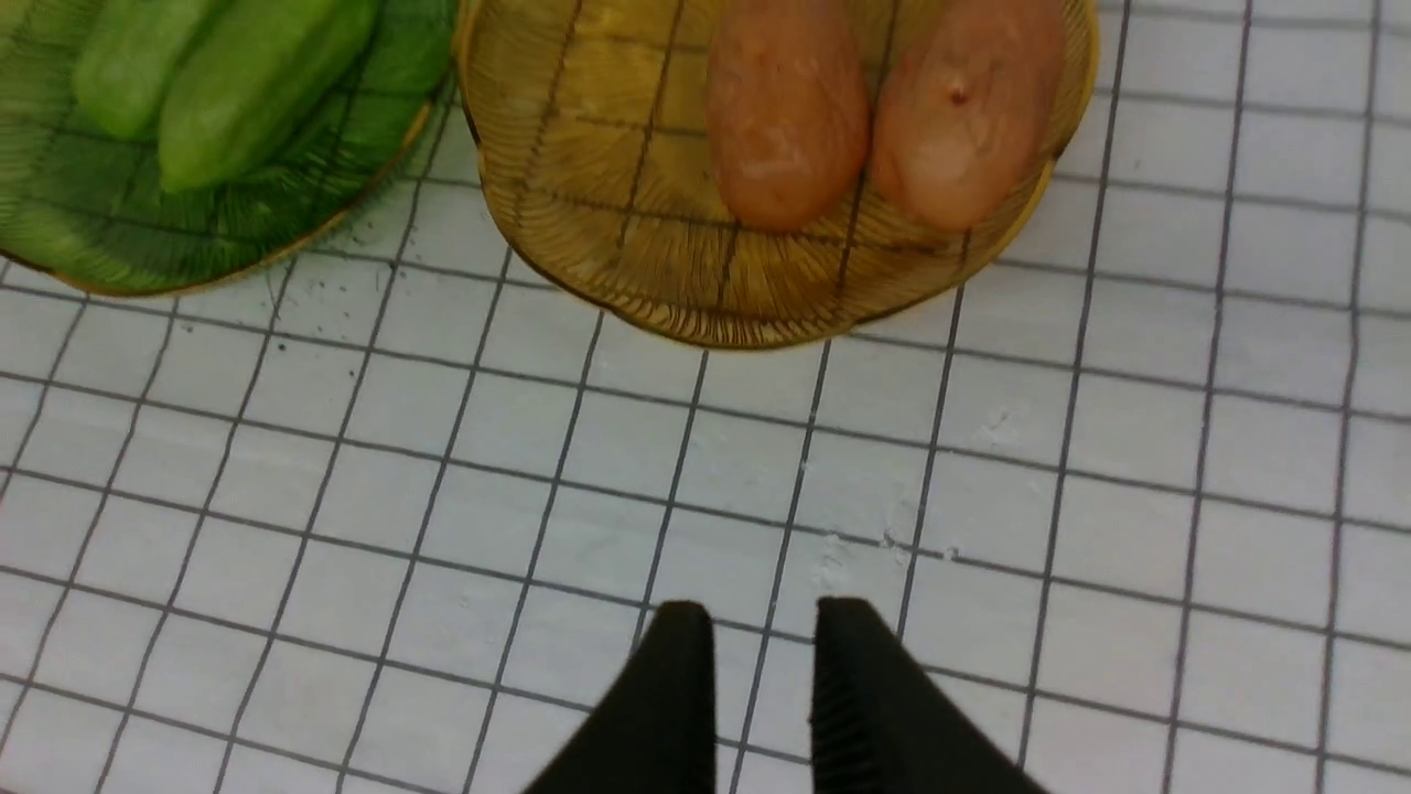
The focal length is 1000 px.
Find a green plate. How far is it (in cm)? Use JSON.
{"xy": [119, 238], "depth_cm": 45.4}
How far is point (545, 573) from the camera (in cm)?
39.1
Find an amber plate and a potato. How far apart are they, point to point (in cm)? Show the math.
Amber plate: pixel (580, 70), depth ≈ 44.9 cm
Potato: pixel (786, 84), depth ≈ 36.5 cm
Gap in the image plane ≈ 9.4 cm
Depth gap = 44.9 − 36.5 = 8.4 cm
Straight-line distance = √(gap in the image plane² + depth gap²) = √(9.4² + 8.4²) = 12.6 cm
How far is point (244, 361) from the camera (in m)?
0.438
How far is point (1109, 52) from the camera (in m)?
0.418
